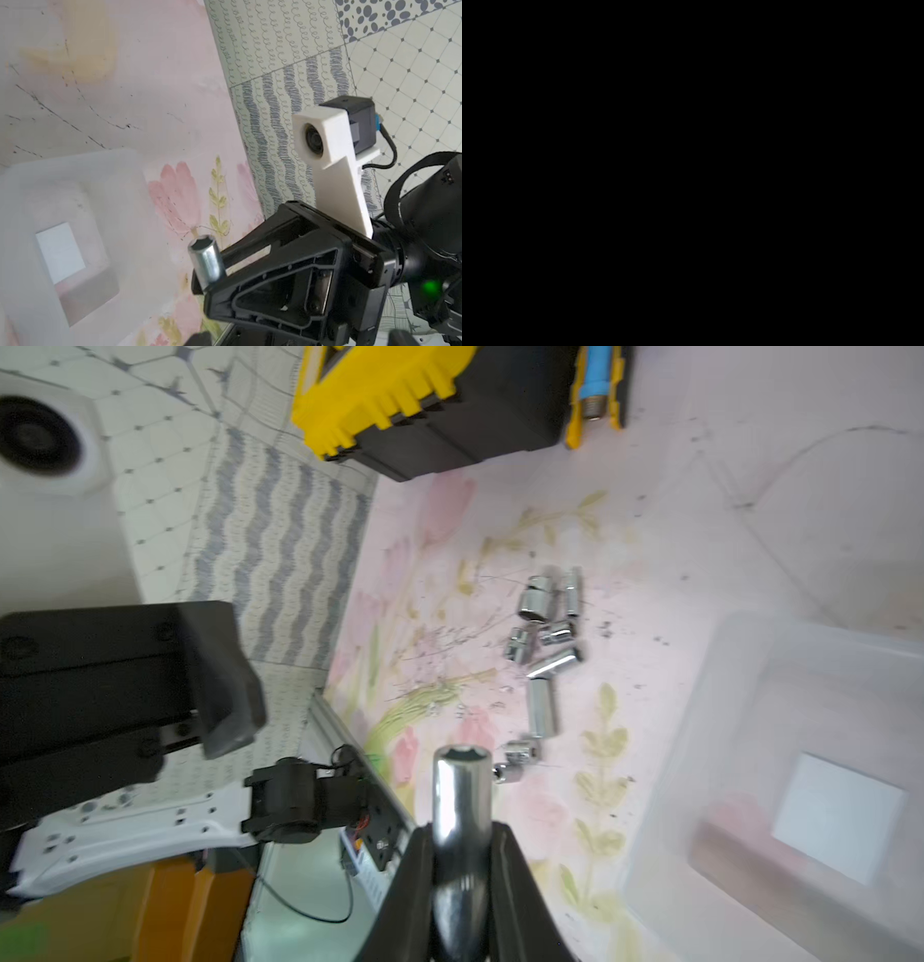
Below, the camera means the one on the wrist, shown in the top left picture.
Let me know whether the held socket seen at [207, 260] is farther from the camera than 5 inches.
Yep
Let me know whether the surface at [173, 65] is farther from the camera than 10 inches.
Yep
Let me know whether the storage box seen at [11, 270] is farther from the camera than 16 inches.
Nope
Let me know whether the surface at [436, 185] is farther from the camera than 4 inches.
Yep
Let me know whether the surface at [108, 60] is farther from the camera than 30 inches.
Nope
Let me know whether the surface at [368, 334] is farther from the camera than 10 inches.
Nope
